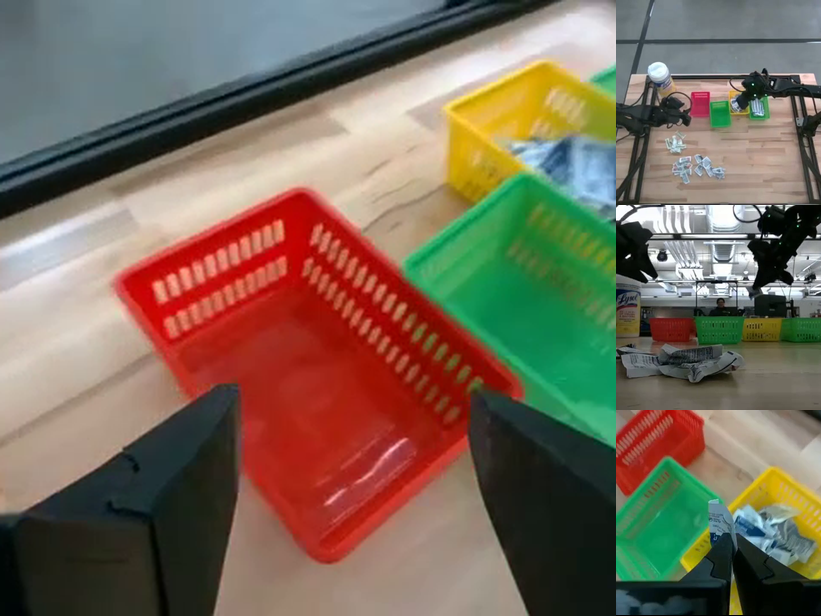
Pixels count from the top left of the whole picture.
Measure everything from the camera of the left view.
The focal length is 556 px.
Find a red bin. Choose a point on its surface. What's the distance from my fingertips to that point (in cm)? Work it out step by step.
Where the fingertips would meet: at (362, 409), depth ≈ 11.0 cm
Red bin: at (315, 368), depth ≈ 32.0 cm
Ahead = object depth - fingertip depth = 32.0 - 11.0 = 21.0 cm
Right of the fingertips ≈ -0.8 cm
Down from the fingertips ≈ 1.3 cm
Distance = sqrt(ahead^2 + right^2 + down^2) = sqrt(21.0^2 + (-0.8)^2 + 1.3^2) = 21.1 cm
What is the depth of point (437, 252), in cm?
30.1
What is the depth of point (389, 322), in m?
0.293
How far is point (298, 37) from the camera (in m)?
2.144
